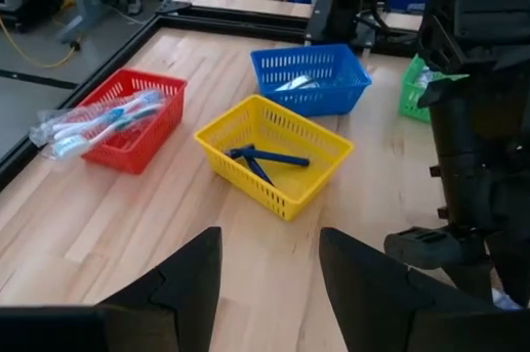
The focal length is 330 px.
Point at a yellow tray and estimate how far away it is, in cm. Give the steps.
Location: (258, 123)
Edge pixels: (241, 188), (294, 113)
Size in the image = sqrt((294 - 241)^2 + (188 - 113)^2) = 92 px
True size ≈ 11.5 cm
Distance = focal length * true size / size in the image = 330 * 11.5 / 92 = 41.2 cm
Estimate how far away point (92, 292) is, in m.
0.324
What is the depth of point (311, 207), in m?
0.386
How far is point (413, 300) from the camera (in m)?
0.061
